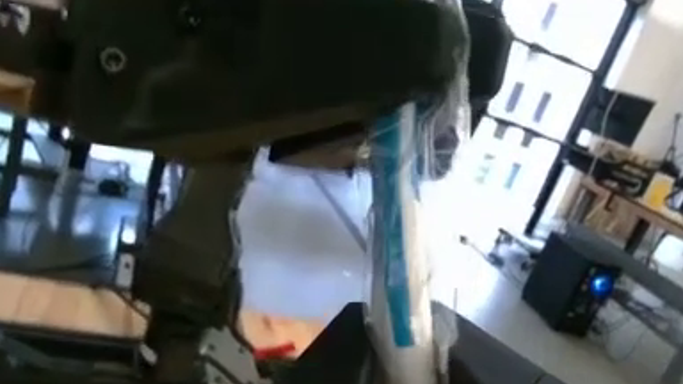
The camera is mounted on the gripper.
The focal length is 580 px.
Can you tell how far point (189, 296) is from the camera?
The depth is 1.6 feet.
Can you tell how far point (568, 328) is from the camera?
The depth is 10.5 feet.
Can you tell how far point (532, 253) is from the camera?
The depth is 13.2 feet.
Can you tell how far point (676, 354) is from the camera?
The depth is 9.3 feet.
